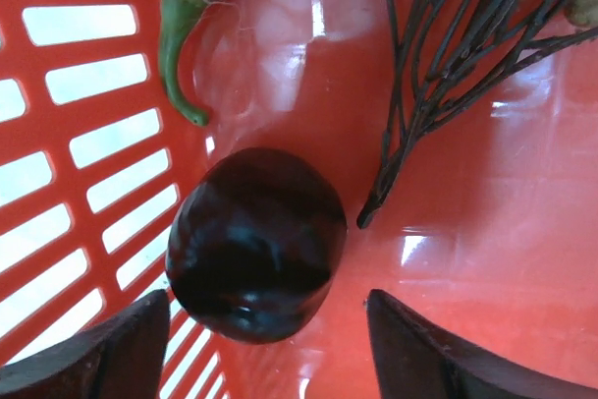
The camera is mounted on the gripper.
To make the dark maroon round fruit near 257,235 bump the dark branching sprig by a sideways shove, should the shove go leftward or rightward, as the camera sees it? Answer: rightward
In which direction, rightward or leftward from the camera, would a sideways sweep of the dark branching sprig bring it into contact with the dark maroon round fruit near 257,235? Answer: leftward
